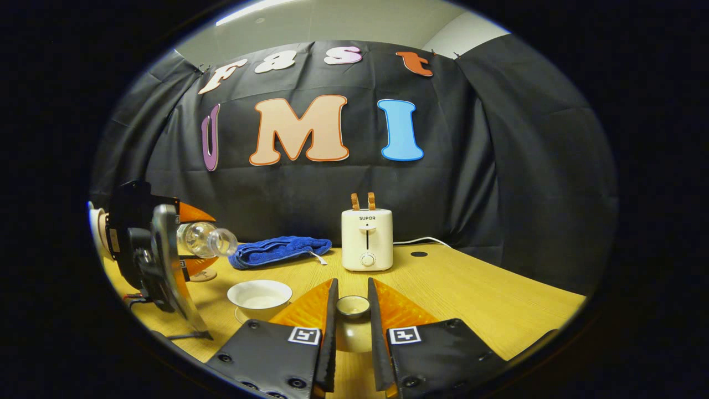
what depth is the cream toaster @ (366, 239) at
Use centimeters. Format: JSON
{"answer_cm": 42.4}

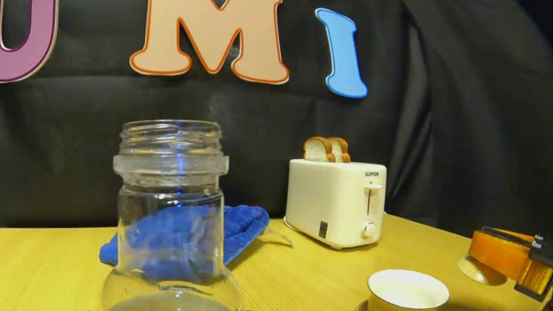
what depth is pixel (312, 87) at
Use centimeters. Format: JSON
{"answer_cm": 63.6}

